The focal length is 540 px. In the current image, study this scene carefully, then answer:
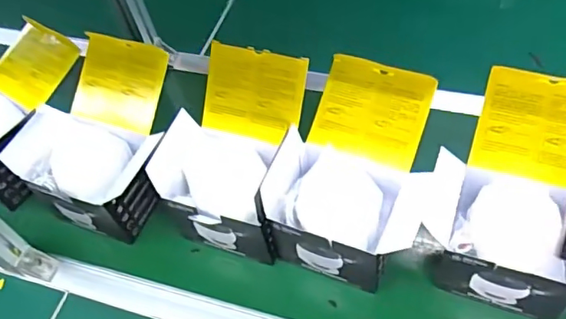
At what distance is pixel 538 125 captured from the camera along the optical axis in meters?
0.644

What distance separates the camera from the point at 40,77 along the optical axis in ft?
2.757

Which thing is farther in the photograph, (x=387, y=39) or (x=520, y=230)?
(x=387, y=39)

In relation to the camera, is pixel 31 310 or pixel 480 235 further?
pixel 31 310

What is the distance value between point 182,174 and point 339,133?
0.220 meters

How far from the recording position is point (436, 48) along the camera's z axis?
40.76 inches

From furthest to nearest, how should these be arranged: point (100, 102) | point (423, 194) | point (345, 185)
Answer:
point (100, 102), point (345, 185), point (423, 194)

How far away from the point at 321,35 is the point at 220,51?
1.348ft

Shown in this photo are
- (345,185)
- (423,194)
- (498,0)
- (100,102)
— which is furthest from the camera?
(498,0)

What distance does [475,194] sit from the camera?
2.230 ft

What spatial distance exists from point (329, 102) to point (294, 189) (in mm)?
128

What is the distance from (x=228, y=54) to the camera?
0.722 m

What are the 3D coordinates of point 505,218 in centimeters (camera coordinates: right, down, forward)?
(27.5, 7.3, 66.6)

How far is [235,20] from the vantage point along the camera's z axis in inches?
42.22

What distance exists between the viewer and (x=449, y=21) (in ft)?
3.359

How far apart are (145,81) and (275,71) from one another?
0.190 metres

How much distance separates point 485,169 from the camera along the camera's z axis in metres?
0.678

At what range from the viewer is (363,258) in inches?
25.42

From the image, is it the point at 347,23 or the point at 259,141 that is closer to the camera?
the point at 259,141

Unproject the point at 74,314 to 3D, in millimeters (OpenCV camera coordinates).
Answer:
(-287, 212, 737)

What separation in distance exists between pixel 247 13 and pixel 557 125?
63.9 centimetres

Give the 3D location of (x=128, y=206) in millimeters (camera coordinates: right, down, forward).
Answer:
(-221, 67, 768)

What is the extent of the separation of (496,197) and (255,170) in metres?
0.323
